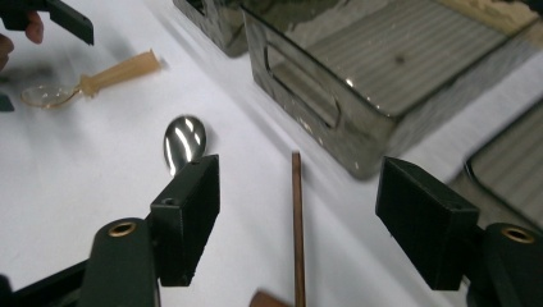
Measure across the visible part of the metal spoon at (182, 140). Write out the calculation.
Physical size ≈ 3.9 cm
Endpoints: (164, 154), (204, 126)
Size in the image = √((204 - 164)² + (154 - 126)²) = 49 px
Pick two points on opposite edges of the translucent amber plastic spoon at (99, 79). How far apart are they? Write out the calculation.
Physical size ≈ 13.7 cm
Endpoints: (25, 103), (157, 62)
Size in the image = √((157 - 25)² + (103 - 62)²) = 138 px
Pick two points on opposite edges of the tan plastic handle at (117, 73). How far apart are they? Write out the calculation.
Physical size ≈ 7.7 cm
Endpoints: (81, 88), (155, 58)
Size in the image = √((155 - 81)² + (88 - 58)²) = 80 px
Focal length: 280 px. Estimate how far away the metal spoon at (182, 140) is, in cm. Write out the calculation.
Distance = focal length · physical size / size in the image = 280 · 3.9 / 49 = 22.3 cm
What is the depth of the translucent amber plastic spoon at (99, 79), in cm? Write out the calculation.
Distance = focal length · physical size / size in the image = 280 · 13.7 / 138 = 27.8 cm
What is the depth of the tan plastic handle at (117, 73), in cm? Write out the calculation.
Distance = focal length · physical size / size in the image = 280 · 7.7 / 80 = 26.9 cm
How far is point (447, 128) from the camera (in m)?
0.226
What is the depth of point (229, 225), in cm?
19.7
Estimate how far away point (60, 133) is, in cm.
25.7
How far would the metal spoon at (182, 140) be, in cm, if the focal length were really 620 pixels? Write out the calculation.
Distance = focal length · physical size / size in the image = 620 · 3.9 / 49 = 49.3 cm
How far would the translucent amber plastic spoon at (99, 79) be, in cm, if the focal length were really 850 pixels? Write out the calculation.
Distance = focal length · physical size / size in the image = 850 · 13.7 / 138 = 84.4 cm
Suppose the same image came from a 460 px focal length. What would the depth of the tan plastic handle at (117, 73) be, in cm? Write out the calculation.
Distance = focal length · physical size / size in the image = 460 · 7.7 / 80 = 44.3 cm
